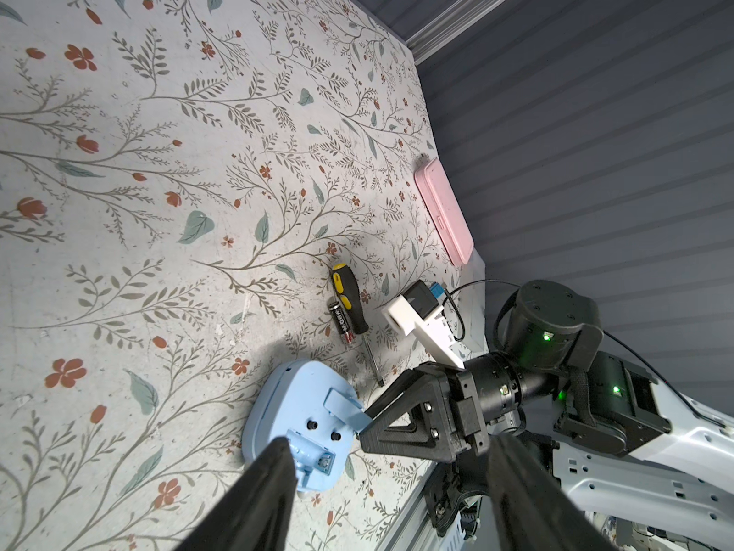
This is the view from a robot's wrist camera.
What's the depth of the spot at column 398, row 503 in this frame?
373 millimeters from the camera.
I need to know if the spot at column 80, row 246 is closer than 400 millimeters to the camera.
yes
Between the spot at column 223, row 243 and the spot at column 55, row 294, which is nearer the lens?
The closer one is the spot at column 55, row 294.
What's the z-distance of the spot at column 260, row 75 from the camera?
I'd estimate 345 millimeters.
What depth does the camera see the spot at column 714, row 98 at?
Maybe 431 millimeters.
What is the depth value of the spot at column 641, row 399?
250 millimeters from the camera.
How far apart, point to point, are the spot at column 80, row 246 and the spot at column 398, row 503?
About 390 millimeters.
